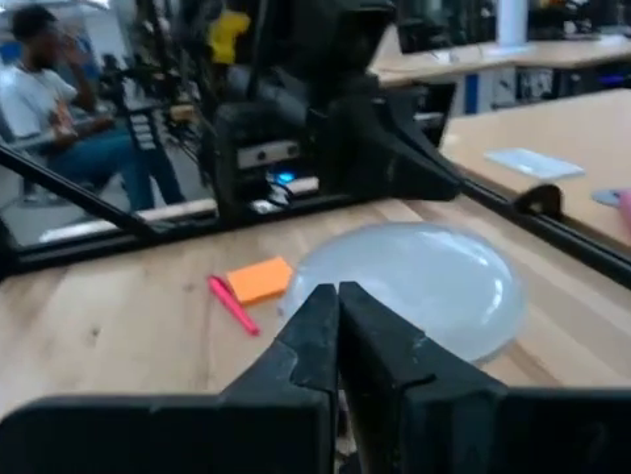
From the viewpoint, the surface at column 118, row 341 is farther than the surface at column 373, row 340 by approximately 36.4 centimeters.
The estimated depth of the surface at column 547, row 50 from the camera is 251.8 centimeters.
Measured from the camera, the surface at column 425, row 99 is 30.4 centimeters away.
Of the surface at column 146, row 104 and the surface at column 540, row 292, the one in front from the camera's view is the surface at column 540, row 292.
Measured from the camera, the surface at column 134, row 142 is 204.2 centimeters away.
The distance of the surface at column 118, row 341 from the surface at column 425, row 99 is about 37.5 centimeters.
